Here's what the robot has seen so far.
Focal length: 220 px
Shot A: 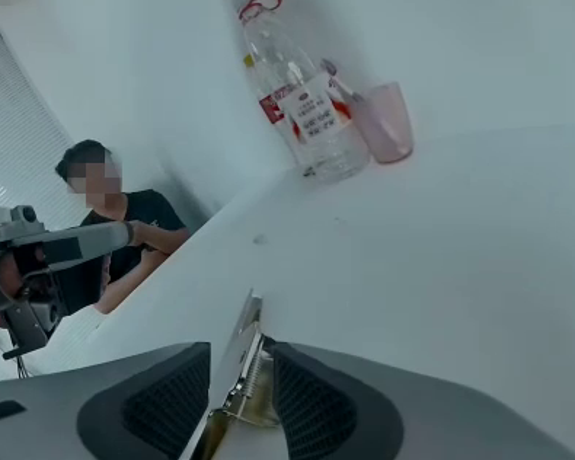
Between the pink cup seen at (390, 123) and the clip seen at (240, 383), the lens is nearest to the clip.
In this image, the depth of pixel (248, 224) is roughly 39 cm.
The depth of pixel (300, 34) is 27 cm.
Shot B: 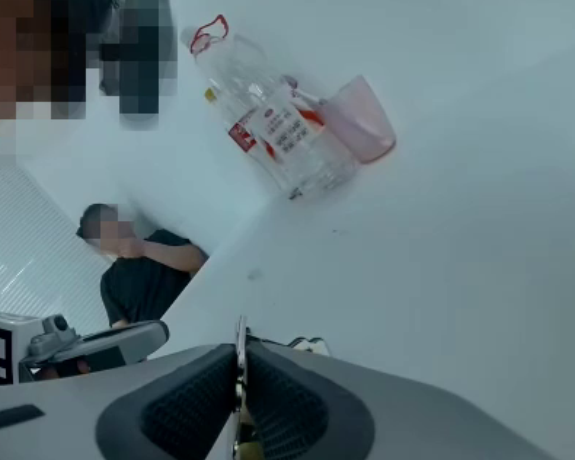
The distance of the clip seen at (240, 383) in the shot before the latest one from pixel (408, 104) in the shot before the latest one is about 37 cm.
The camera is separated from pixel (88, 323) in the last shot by 80 cm.
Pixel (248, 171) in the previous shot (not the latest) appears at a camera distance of 60 cm.
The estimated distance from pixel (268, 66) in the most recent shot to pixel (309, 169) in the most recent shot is 19 cm.
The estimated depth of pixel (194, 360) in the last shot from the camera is 7 cm.
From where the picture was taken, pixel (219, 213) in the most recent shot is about 65 cm away.
